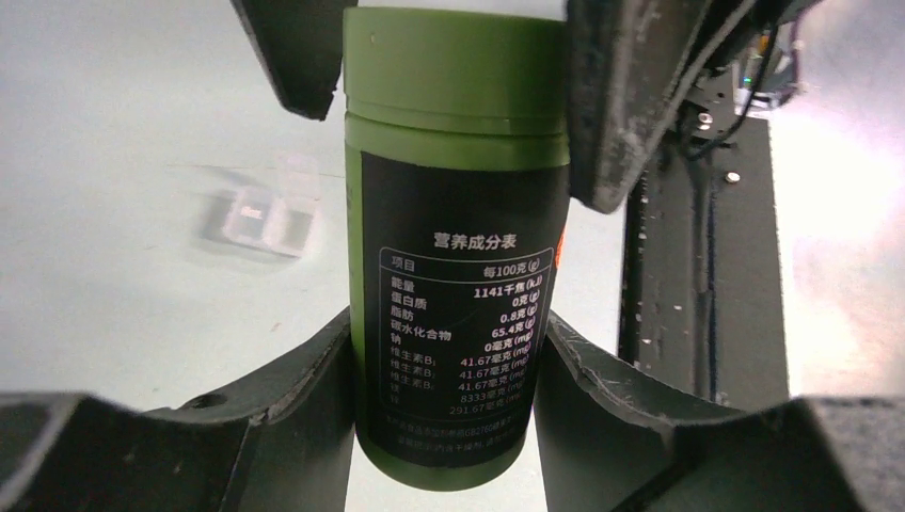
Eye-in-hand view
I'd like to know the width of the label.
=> 4.0 cm
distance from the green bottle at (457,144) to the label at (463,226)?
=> 1.5 cm
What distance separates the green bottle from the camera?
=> 7.7 cm
